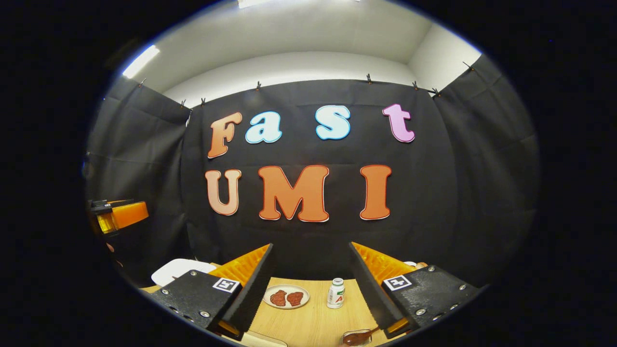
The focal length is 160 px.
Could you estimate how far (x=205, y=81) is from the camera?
0.862m

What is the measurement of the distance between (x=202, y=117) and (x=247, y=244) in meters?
1.008

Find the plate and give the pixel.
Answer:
(288, 296)

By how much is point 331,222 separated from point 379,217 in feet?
0.788

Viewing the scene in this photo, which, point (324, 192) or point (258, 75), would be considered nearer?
point (324, 192)

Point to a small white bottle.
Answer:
[335,293]

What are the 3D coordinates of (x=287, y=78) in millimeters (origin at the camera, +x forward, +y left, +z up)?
(896, 166, 802)

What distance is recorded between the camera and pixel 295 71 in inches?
35.70

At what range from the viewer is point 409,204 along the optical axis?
26.55 inches

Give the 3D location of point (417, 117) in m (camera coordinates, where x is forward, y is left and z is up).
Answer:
(0.735, -0.676, 0.425)

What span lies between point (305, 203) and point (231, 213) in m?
0.439

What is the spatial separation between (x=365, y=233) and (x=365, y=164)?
396 millimetres

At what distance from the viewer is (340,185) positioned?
73.3 centimetres

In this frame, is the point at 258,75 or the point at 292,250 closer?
the point at 292,250

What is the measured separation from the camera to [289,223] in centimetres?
74.3

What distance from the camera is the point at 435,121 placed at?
2.327 ft

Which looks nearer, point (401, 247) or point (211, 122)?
point (401, 247)

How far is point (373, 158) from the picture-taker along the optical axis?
73.1 cm

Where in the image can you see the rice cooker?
[181, 270]

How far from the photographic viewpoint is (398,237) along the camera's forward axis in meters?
0.659

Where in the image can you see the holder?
(416, 264)
